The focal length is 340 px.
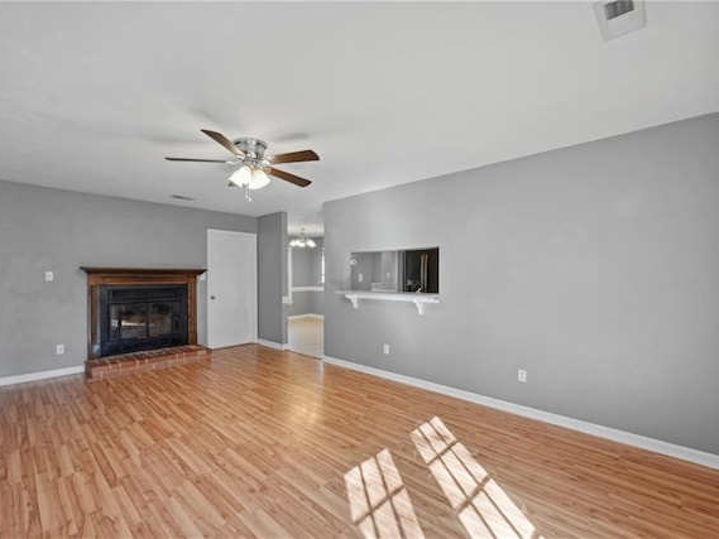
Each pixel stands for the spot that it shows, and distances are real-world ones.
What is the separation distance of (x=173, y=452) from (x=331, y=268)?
125 inches

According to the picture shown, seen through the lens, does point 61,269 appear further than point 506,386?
Yes

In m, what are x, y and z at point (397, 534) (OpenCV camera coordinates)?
(0.20, 1.42, 1.81)

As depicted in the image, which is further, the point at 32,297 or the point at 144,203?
the point at 144,203

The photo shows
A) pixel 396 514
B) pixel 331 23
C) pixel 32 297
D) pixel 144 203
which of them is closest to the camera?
pixel 331 23

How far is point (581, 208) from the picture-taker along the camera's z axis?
10.1ft

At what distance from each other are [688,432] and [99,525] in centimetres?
397

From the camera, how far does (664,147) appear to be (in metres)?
2.72

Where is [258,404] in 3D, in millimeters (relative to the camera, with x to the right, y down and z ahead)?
(-1078, 1431, 3515)

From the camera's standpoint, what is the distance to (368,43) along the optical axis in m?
1.70

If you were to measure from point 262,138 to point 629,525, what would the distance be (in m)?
3.53

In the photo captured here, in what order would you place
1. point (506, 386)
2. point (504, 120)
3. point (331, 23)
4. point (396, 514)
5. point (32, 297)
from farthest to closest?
point (32, 297), point (506, 386), point (504, 120), point (396, 514), point (331, 23)

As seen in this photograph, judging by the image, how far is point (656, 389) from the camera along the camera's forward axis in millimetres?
2746

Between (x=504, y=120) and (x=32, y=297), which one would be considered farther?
(x=32, y=297)

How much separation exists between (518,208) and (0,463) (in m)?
4.76

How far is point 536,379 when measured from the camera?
3.30m

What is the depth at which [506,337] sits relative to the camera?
3489mm

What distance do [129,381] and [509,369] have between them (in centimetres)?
452

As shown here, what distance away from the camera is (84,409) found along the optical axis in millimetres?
3278

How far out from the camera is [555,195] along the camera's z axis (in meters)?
3.20

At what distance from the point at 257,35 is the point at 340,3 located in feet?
1.48

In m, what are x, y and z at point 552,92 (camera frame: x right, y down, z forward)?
(1.24, -1.14, 2.22)

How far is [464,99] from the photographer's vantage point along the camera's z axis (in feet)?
7.44
